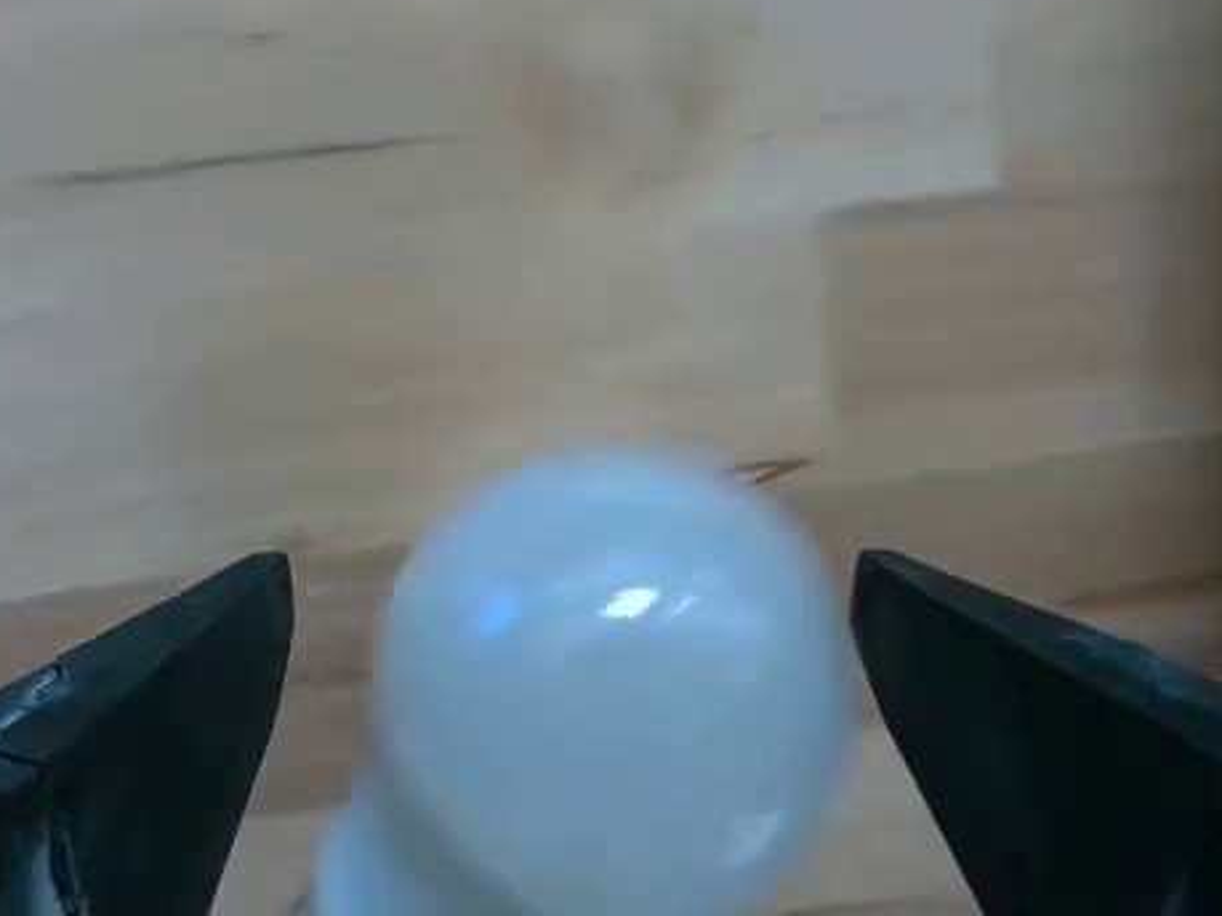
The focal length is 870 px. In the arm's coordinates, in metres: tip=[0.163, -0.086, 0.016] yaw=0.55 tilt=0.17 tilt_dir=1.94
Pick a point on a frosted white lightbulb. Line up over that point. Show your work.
Frosted white lightbulb: at (608, 677)
Spot straight below the gripper: (556, 526)
Offset right in the picture ≈ 0.007 m
Offset up in the picture ≈ -0.021 m
Picture right, in the arm's axes = (cos(yaw), sin(yaw)) = (cos(0.55), sin(0.55)) = (0.853, 0.523)
Picture up, in the arm's axes = (-sin(yaw), cos(yaw)) = (-0.523, 0.853)
Move = offset right · picture right + offset up · picture up = 0.007 · (0.853, 0.523) + (-0.021) · (-0.523, 0.853) = (0.017, -0.014) m
Goal = tip + move = (0.163, -0.086) + (0.017, -0.014) = (0.180, -0.100) m
Length of the move = √(0.017² + (-0.014)²) = 0.022 m
Lined up before moving (within 0.02 m)? 0.022 ≥ 0.02, so no
